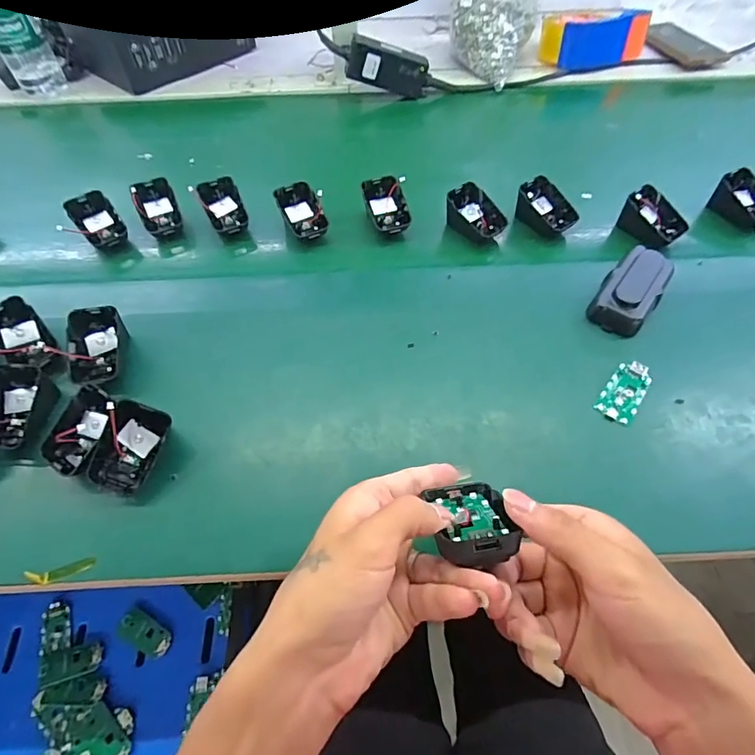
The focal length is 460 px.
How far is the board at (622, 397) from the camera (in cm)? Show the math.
Edges: (640, 362), (609, 420)
True size ≈ 5.8 cm
Size in pixels = √((640 - 609)² + (420 - 362)²) = 66 px
Depth = focal length × true size / size in pixels = 460 × 5.8 / 66 = 40.4 cm
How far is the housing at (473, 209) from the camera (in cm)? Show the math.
Edges: (448, 192), (495, 240)
True size ≈ 7.6 cm
Size in pixels = √((495 - 448)² + (240 - 192)²) = 67 px
Depth = focal length × true size / size in pixels = 460 × 7.6 / 67 = 52.2 cm
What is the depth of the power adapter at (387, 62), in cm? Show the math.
Edges: (348, 54), (427, 81)
True size ≈ 12.0 cm
Size in pixels = √((427 - 348)² + (81 - 54)²) = 83 px
Depth = focal length × true size / size in pixels = 460 × 12.0 / 83 = 66.5 cm
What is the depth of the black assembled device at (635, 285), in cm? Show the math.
Edges: (656, 250), (606, 331)
True size ≈ 9.3 cm
Size in pixels = √((656 - 606)² + (331 - 250)²) = 95 px
Depth = focal length × true size / size in pixels = 460 × 9.3 / 95 = 45.0 cm
